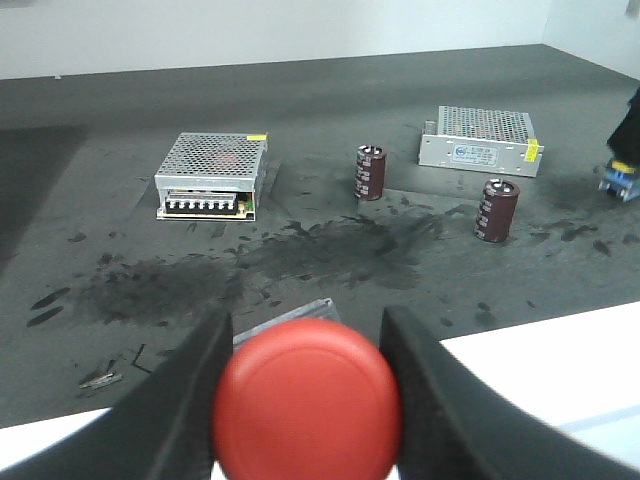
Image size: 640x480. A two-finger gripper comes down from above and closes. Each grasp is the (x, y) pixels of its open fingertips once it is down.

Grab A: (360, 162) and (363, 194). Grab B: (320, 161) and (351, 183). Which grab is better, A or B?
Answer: A

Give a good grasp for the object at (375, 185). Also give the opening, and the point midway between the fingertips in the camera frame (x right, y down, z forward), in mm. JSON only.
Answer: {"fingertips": [[345, 176], [394, 179]], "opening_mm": 50, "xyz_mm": [63, -42, 516]}

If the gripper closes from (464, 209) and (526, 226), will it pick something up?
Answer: Yes

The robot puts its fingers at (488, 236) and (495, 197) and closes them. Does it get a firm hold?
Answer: Yes

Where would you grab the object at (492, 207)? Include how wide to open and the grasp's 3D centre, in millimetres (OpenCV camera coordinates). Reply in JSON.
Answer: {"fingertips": [[466, 209], [524, 222]], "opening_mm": 51, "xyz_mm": [170, -2, 455]}

